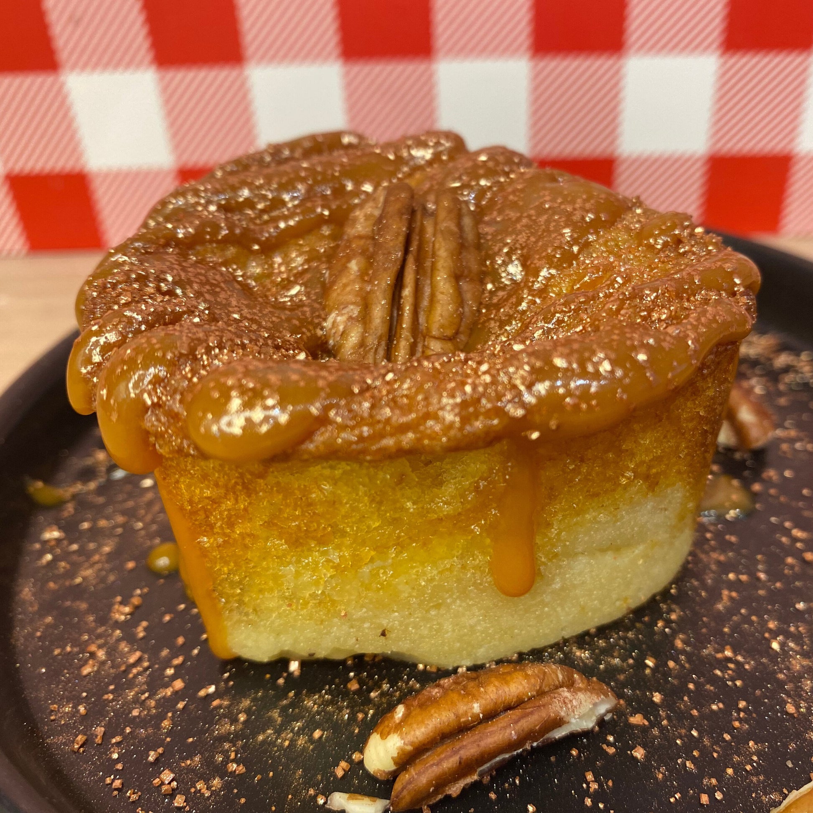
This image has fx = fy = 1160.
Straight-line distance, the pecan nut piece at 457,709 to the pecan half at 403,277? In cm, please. 5.5 centimeters.
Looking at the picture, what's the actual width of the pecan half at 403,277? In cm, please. 2.0 centimeters.
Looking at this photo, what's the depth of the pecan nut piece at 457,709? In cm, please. 13.4 centimeters.
